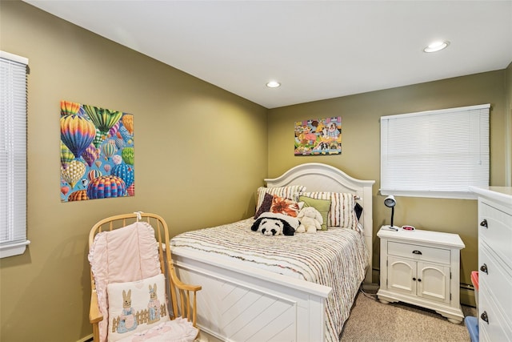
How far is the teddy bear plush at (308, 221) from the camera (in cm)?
274.8
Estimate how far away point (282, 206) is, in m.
2.873
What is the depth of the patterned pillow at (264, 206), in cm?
305.5
